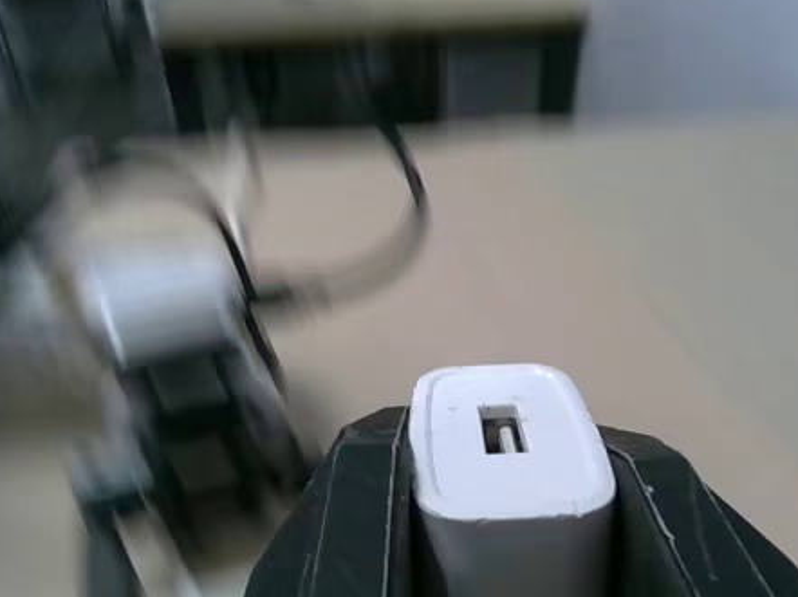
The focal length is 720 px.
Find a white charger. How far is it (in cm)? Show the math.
Position in the image: (510, 457)
Endpoints: (422, 576), (606, 567)
Apparent size = √((606 − 422)² + (576 − 567)²) = 184 px
Physical size ≈ 2.0 cm
Distance from the camera = focal length × physical size / apparent size = 720 × 2.0 / 184 = 7.8 cm
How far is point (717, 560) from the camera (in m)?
0.064
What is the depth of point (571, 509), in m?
0.071
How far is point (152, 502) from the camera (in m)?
0.259
